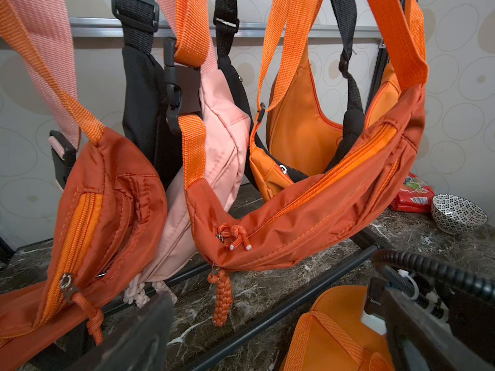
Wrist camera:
What about the bag at pixel <112, 211>, within 100 mm of the jaw tips? Return a boolean.

False

Report the horizontal and vertical correction that brings the gripper in line with the pink strap at pixel <41, 11>. Give it in millimeters. Count right and up as positive.

(-170, +124)

Quick one: depth of the pink strap at pixel <41, 11> (millimeters)?

150

